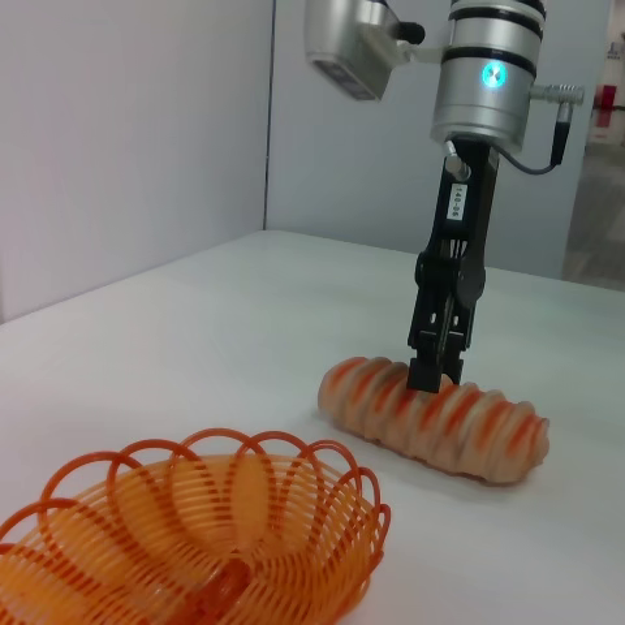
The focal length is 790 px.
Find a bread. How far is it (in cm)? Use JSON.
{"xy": [466, 430], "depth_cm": 42.9}
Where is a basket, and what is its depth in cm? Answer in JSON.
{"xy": [248, 537], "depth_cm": 35.4}
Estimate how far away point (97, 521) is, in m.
0.33
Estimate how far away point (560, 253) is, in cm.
96.8
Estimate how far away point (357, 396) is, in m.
0.47
